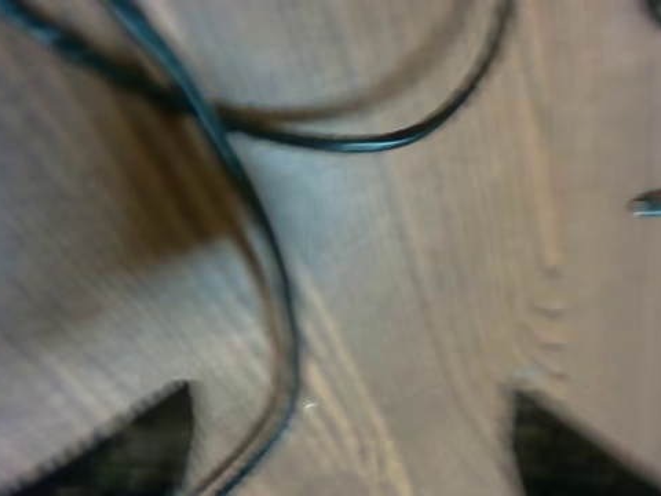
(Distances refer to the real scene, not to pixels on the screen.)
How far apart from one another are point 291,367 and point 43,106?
108 mm

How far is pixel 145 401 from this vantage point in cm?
14.0

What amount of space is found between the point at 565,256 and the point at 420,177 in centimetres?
12.0

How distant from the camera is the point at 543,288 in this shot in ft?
0.763

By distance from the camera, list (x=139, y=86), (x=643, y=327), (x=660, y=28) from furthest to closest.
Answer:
(x=643, y=327), (x=660, y=28), (x=139, y=86)

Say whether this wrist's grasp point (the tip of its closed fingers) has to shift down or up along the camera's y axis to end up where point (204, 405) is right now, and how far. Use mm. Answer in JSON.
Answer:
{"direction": "down", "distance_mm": 18}

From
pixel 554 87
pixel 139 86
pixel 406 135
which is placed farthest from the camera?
pixel 554 87

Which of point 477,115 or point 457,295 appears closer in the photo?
point 477,115

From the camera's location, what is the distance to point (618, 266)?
27.0cm

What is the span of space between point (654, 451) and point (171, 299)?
1.835ft

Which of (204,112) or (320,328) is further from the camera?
(320,328)

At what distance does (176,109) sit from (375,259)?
0.085 meters

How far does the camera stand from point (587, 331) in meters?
0.277

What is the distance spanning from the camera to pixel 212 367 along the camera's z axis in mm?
147

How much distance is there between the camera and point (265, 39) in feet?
0.396

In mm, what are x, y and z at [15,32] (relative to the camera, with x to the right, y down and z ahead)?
(-65, -45, 96)

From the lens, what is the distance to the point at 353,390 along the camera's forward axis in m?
0.184

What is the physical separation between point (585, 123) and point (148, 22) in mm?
189

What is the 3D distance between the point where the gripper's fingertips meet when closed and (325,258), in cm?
6.7

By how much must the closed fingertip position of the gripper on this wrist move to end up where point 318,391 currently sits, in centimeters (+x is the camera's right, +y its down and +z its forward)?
(-1.0, 2.2, 8.0)

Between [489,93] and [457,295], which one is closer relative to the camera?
[489,93]

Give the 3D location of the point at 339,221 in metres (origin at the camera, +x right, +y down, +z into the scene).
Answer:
(0.003, -0.009, 0.152)

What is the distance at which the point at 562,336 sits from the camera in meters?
0.263

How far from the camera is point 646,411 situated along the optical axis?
40.0 cm

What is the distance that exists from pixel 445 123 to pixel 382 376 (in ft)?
0.351

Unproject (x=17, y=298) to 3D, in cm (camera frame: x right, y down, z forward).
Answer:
(-7.6, 1.2, 11.3)

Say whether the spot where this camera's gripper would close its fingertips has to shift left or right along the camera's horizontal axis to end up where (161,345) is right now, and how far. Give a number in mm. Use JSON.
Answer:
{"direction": "left", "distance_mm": 55}
